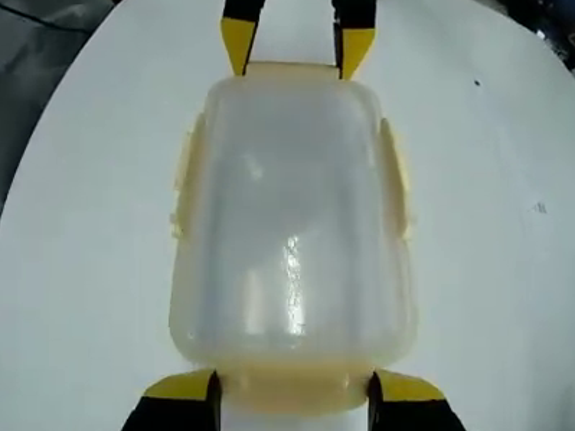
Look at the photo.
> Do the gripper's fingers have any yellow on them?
Yes, the fingers have yellow parts along with black ones.
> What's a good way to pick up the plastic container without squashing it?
Grip opposite edges gently and evenly.
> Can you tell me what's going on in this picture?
A translucent, rectangular plastic container with rounded corners and yellowish clips sits on a white surface, with black and yellow gripper fingers at its top and bottom ends.
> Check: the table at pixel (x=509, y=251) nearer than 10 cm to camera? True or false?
false
